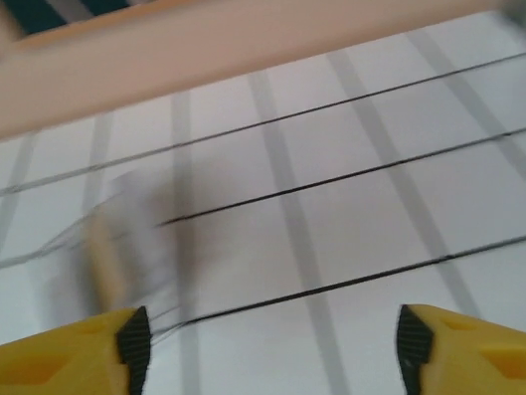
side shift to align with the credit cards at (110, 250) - 11 centimetres left
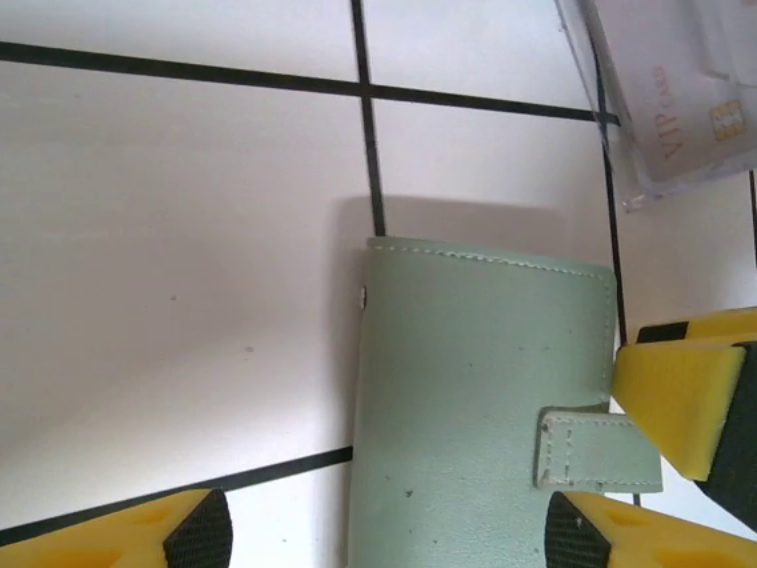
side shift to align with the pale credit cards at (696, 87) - 11 centimetres right
